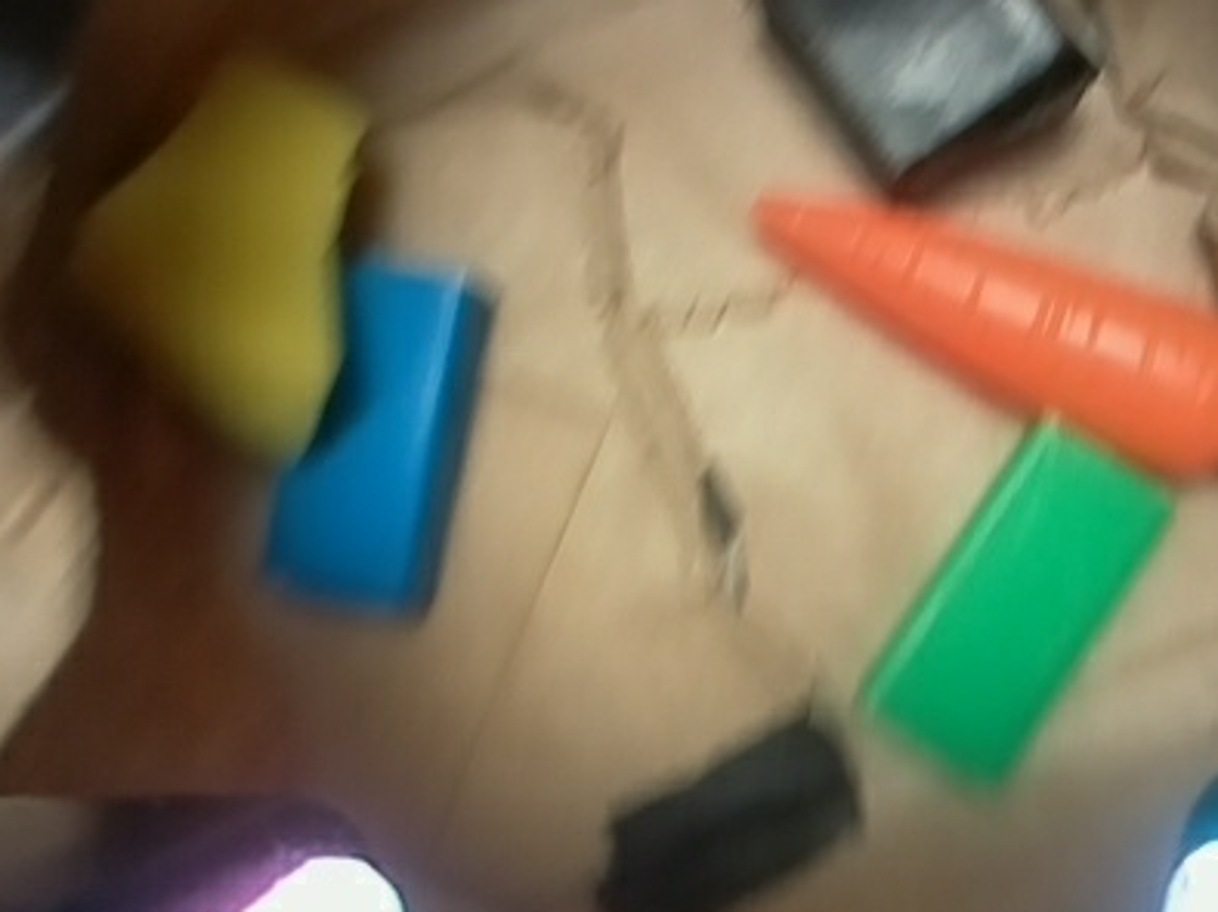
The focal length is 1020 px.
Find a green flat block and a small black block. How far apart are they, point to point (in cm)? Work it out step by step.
Green flat block: pixel (1021, 604), depth ~ 18.8 cm
Small black block: pixel (728, 826), depth ~ 19.9 cm
Offset in the image plane ~ 7.0 cm
Depth offset = 19.9 - 18.8 = 1.1 cm
Total distance = sqrt(offset in the image plane**2 + depth offset**2) = sqrt(7.0**2 + 1.1**2) = 7.1 cm
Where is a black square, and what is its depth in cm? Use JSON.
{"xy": [922, 17], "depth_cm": 18.1}
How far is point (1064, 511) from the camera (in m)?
0.187
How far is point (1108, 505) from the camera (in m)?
0.187
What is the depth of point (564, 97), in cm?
20.6
